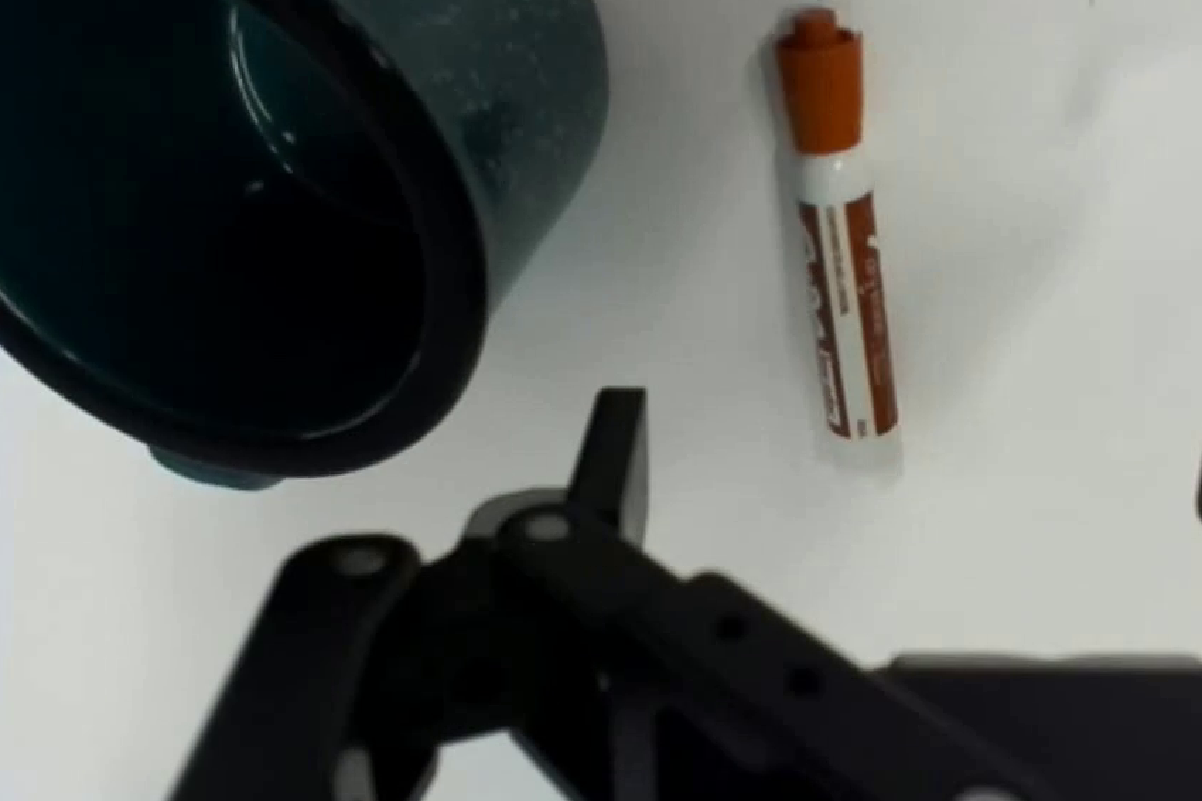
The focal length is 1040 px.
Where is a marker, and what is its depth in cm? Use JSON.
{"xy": [819, 48], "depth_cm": 21.5}
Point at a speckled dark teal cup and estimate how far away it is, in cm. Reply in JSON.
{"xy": [241, 70], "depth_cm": 22.0}
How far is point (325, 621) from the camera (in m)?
0.099
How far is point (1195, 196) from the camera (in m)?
0.226
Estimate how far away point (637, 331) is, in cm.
27.1
